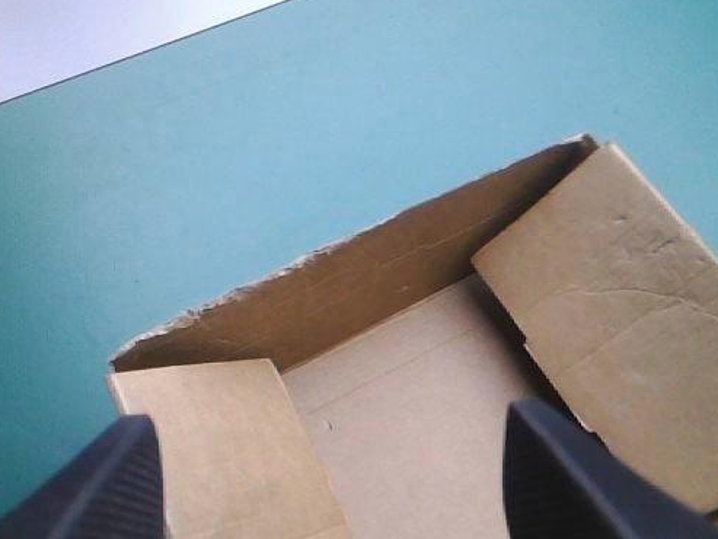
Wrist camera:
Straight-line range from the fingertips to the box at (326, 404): 305 mm.
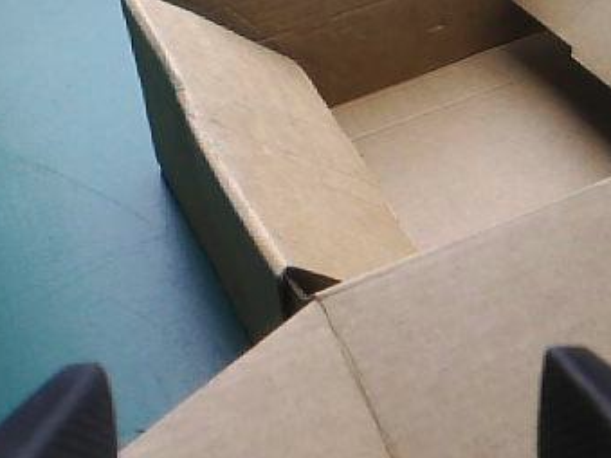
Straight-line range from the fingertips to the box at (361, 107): 377 mm.
